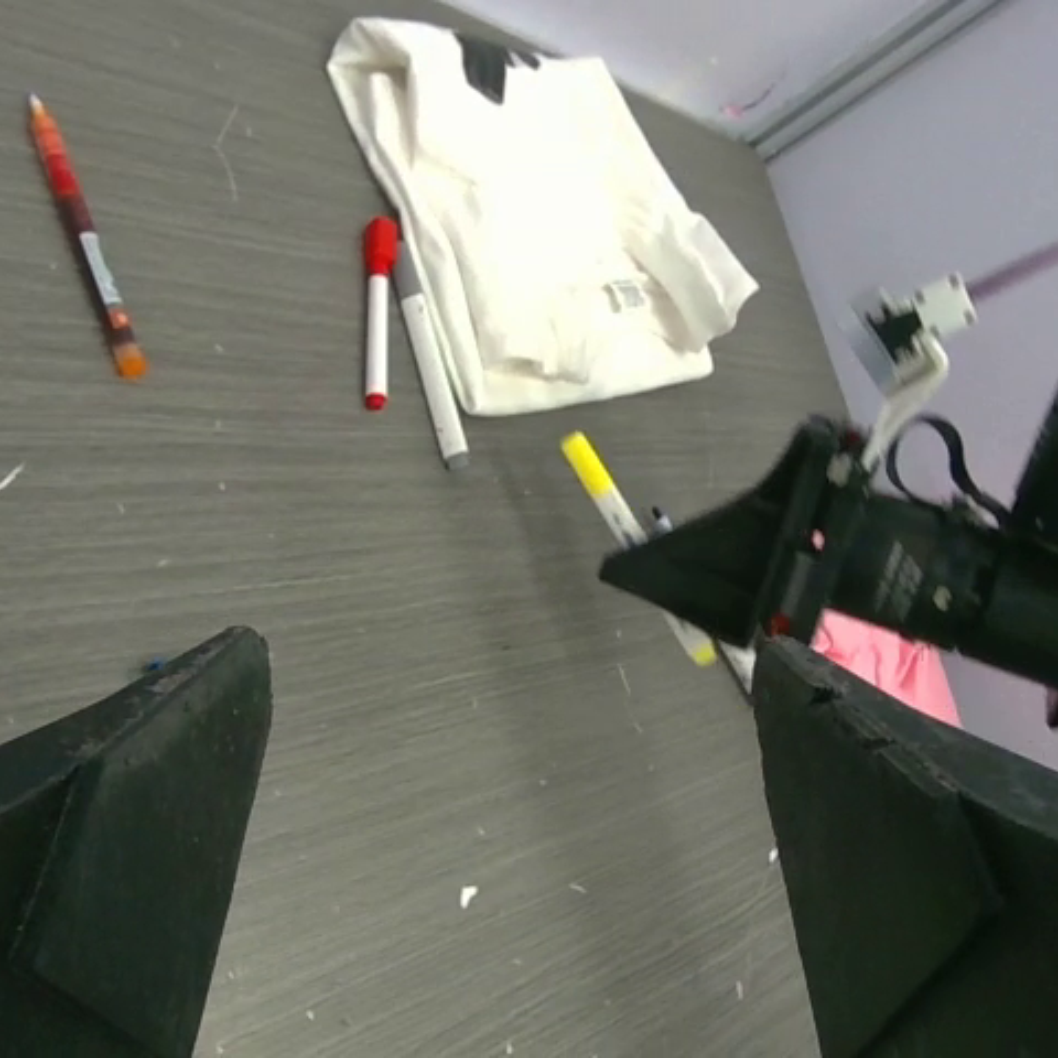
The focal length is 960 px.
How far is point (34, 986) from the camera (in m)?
0.08
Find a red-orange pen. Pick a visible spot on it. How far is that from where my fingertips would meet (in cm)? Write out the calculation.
Where the fingertips would meet: at (508, 649), depth ~ 14.9 cm
Red-orange pen: at (117, 331), depth ~ 36.6 cm
Ahead = object depth - fingertip depth = 36.6 - 14.9 = 21.7 cm
Right of the fingertips ~ -15.4 cm
Down from the fingertips ~ -9.6 cm
Straight-line distance = sqrt(ahead**2 + right**2 + down**2) = sqrt(21.7**2 + (-15.4)**2 + (-9.6)**2) = 28.3 cm
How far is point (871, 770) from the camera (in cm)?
9.8
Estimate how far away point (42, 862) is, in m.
0.08
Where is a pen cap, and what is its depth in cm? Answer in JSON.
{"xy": [378, 236], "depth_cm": 47.1}
